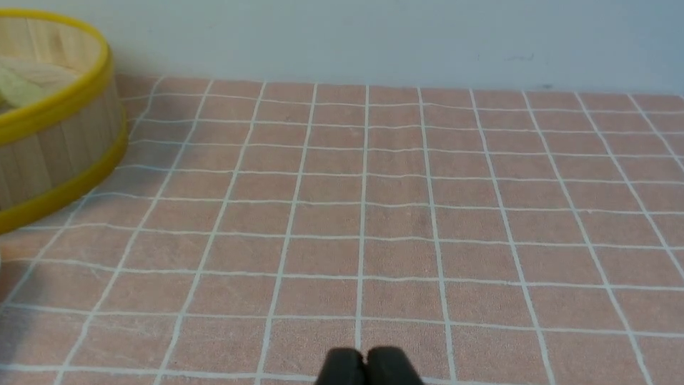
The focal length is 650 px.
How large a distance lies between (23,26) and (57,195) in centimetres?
18.4

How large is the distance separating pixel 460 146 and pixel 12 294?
0.343 metres

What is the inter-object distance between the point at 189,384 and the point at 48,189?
18.0 centimetres

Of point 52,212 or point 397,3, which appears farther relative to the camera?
point 397,3

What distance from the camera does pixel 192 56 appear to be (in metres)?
0.630

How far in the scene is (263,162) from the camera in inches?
20.14

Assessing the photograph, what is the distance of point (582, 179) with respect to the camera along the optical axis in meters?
0.488

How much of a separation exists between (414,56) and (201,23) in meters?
0.201

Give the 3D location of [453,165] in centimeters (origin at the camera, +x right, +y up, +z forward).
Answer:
(8.7, 2.1, 50.8)

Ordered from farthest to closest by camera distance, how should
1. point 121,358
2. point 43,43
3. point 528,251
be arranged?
point 43,43
point 528,251
point 121,358

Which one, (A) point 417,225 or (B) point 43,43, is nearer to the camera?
(A) point 417,225

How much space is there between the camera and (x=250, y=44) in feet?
2.038

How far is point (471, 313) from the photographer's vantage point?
364mm

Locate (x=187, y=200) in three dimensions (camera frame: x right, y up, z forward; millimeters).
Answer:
(-110, -6, 463)

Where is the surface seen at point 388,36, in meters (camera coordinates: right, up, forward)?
(0.043, 0.144, 0.612)

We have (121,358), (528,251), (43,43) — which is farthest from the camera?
(43,43)

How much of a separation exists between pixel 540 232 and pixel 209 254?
0.218 metres

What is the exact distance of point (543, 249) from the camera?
0.415m

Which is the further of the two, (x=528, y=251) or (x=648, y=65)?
(x=648, y=65)

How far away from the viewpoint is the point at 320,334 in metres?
0.351

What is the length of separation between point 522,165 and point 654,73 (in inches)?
8.44

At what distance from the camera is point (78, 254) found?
40.9 centimetres

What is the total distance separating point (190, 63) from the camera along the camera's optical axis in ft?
2.083
